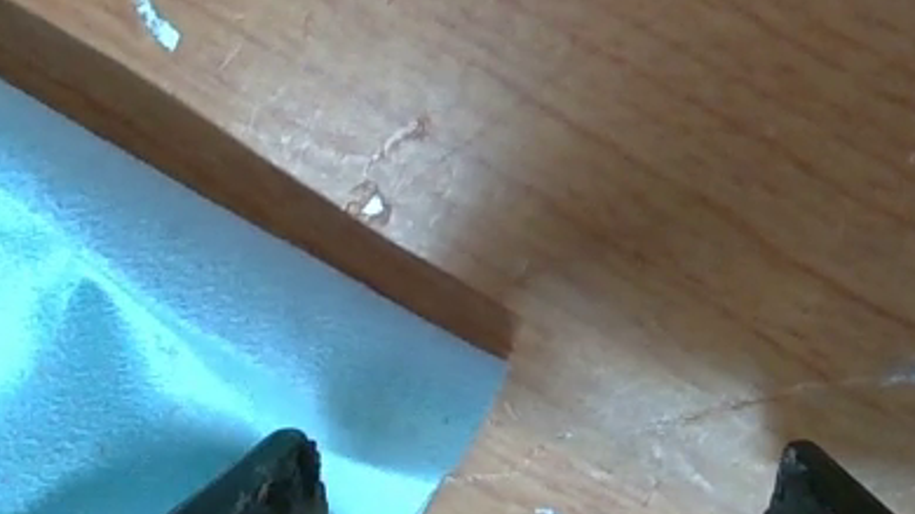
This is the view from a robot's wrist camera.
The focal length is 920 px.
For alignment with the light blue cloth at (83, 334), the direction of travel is left.
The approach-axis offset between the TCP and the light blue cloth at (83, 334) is 0.023 meters.
